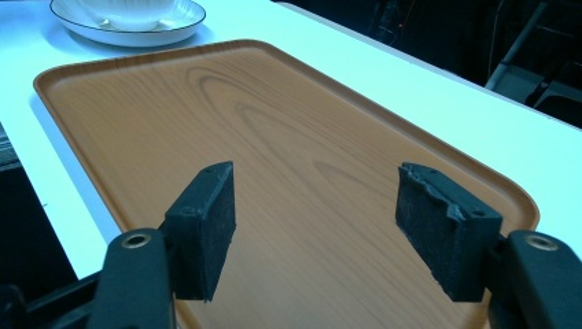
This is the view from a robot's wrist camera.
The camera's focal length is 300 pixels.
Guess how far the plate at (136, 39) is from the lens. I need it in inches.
13.7 inches.
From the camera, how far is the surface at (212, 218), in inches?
2.9 inches.
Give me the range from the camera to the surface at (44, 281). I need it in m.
0.159 meters.
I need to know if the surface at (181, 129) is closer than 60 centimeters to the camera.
Yes.
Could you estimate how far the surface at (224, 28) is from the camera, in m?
0.465 meters.
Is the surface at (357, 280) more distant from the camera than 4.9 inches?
Yes.
